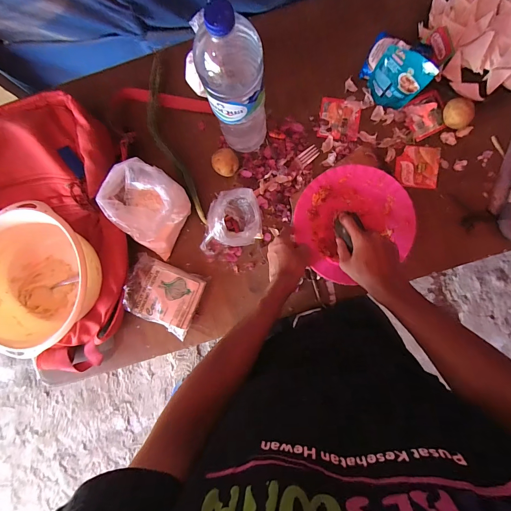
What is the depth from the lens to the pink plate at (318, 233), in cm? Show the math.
Edge pixels: (292, 224), (416, 224)
Physical span parallel to the image plane ≈ 23.7 cm
Span in pixels = 416 - 292 = 124 px
Focal length ≈ 310 px
Depth = focal length * physical span / span in pixels = 310 * 23.7 / 124 = 59.2 cm
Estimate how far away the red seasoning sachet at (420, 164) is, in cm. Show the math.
Edge pixels: (394, 167), (439, 167)
Physical span parallel to the image plane ≈ 8.6 cm
Span in pixels = 439 - 394 = 45 px
Depth = focal length * physical span / span in pixels = 310 * 8.6 / 45 = 59.2 cm
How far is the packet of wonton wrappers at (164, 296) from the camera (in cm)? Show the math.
Edge pixels: (128, 279), (195, 311)
Physical span parallel to the image plane ≈ 14.6 cm
Span in pixels = sqrt((195 - 128)^2 + (311 - 279)^2) = 74 px
Depth = focal length * physical span / span in pixels = 310 * 14.6 / 74 = 61.2 cm
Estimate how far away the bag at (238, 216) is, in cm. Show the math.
Edge pixels: (234, 188), (234, 247)
Physical span parallel to the image plane ≈ 11.0 cm
Span in pixels = 247 - 188 = 59 px
Depth = focal length * physical span / span in pixels = 310 * 11.0 / 59 = 57.8 cm
